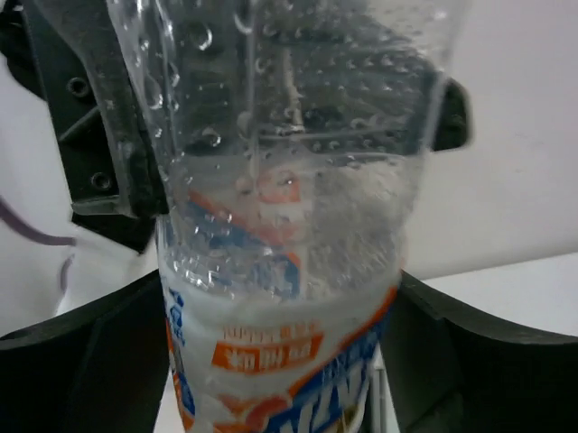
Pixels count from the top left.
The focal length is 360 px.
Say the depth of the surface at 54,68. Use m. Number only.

0.105

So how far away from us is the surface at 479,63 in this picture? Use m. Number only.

0.456

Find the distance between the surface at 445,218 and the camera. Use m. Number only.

0.599

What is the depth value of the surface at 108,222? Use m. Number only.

0.247

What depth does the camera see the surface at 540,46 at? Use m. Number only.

0.433

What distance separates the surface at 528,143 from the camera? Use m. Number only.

0.503

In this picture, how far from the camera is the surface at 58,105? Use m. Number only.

0.107

